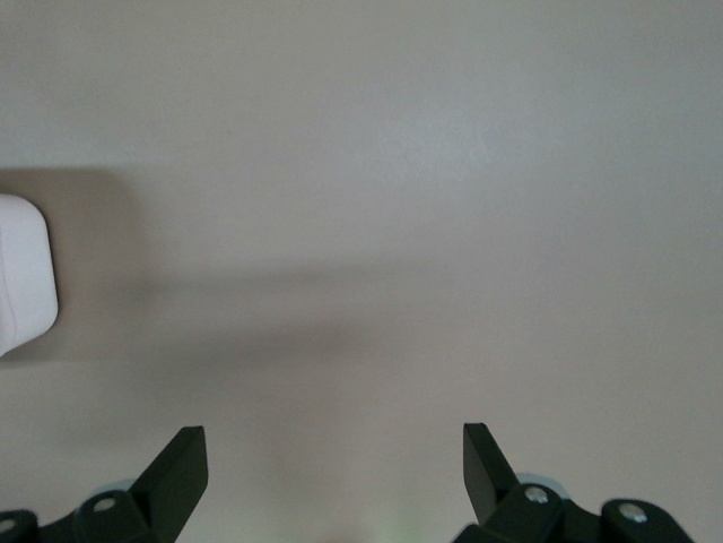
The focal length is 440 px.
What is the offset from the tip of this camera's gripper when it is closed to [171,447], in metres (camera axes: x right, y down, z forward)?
(-0.078, 0.020, 0.035)

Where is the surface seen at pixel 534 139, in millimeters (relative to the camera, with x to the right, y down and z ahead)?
(216, -169, 552)

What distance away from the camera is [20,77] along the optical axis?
1.851 ft

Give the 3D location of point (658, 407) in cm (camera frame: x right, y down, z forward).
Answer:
(40.8, 18.7, 60.1)

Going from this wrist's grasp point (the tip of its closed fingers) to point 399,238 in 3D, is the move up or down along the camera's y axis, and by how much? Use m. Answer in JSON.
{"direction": "up", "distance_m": 0.106}

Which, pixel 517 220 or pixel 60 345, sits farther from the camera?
pixel 60 345

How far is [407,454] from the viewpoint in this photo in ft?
2.063

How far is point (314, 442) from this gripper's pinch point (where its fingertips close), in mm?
507

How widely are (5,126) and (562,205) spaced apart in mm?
740

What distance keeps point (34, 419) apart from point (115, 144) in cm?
42.5

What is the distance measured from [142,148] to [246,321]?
0.877 ft

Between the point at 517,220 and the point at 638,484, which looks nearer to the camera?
the point at 517,220

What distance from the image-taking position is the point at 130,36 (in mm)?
551

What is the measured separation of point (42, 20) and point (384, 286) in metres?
0.554

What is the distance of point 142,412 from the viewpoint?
2.081 feet

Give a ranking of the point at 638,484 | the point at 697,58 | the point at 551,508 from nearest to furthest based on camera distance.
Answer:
the point at 551,508 < the point at 697,58 < the point at 638,484

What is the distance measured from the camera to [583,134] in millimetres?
548

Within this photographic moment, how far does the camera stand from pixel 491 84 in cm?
54.3

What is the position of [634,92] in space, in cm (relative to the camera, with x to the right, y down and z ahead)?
(33.5, -22.5, 53.7)

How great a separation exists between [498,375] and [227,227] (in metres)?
0.421

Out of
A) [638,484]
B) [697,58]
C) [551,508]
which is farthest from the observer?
[638,484]

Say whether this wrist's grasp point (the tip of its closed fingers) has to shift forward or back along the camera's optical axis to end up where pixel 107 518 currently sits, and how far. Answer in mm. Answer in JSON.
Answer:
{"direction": "back", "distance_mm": 65}

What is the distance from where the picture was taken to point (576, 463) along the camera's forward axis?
2.033ft

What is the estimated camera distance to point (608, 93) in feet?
1.767

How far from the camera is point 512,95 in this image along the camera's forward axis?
1.785ft

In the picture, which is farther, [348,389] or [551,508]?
[348,389]

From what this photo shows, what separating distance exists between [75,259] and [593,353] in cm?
72.6
